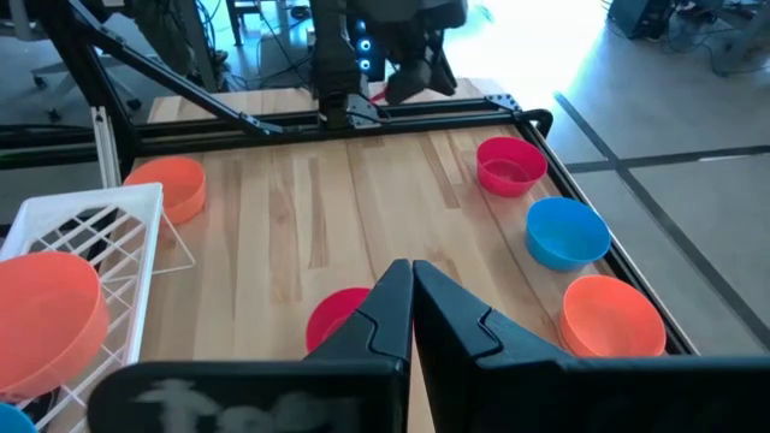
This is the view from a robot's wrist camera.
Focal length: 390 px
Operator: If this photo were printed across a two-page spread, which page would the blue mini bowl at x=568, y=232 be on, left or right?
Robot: Right
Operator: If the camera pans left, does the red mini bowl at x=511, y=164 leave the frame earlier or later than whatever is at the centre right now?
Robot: Earlier
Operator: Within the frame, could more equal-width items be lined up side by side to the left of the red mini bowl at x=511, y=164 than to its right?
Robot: Yes
